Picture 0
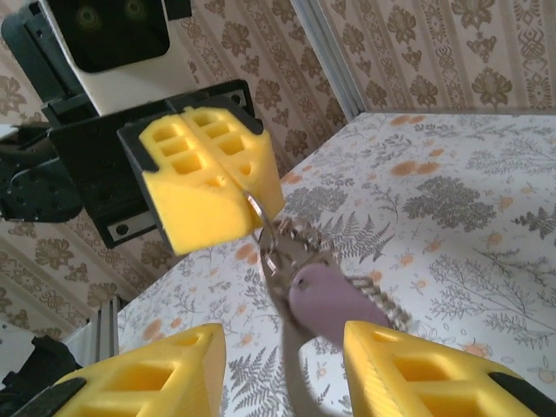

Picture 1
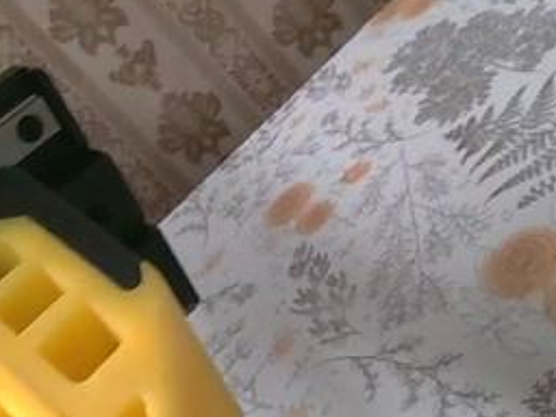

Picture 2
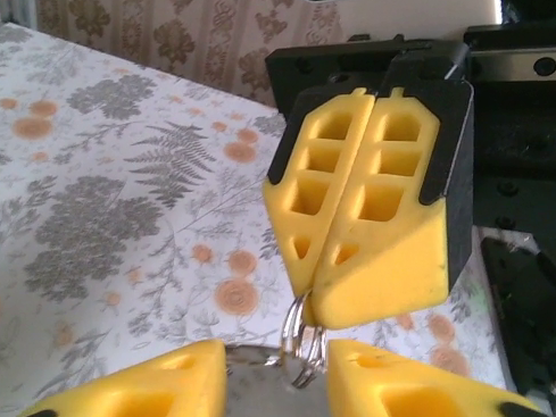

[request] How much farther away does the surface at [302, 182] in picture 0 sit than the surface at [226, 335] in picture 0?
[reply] About 9.3 inches.
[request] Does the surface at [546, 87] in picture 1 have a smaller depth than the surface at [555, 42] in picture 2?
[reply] No.
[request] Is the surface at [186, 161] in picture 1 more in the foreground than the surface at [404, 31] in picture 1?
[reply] No.
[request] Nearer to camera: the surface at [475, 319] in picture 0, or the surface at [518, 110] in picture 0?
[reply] The surface at [475, 319] in picture 0.
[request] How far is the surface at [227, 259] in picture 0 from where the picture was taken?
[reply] About 24.2 inches.
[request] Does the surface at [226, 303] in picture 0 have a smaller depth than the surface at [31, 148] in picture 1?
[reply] No.
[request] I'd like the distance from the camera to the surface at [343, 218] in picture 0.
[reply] About 20.9 inches.
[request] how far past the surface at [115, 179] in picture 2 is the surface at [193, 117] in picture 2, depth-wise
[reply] About 4.8 inches.
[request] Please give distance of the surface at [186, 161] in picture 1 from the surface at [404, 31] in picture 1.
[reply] About 9.4 inches.
